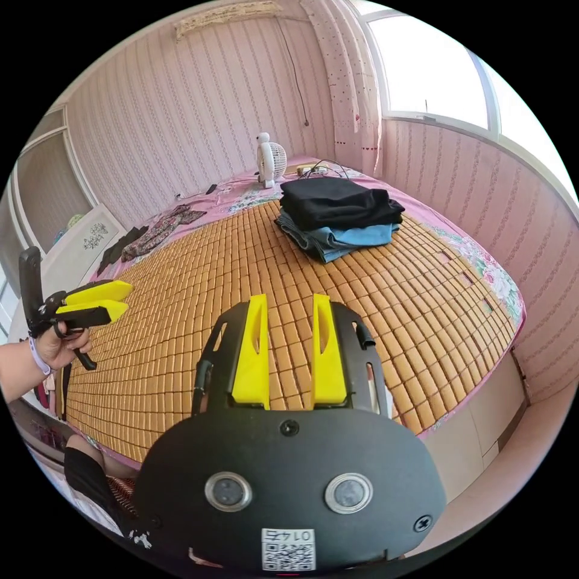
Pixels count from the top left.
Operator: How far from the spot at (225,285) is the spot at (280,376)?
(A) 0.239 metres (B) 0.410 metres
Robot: (A) 0.239 metres
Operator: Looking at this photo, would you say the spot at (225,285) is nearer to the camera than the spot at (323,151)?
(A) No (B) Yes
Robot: (B) Yes
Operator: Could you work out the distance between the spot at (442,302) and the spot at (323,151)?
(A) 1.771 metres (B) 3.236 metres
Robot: (A) 1.771 metres
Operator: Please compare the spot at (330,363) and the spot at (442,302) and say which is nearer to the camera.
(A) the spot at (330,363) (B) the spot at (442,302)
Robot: (A) the spot at (330,363)
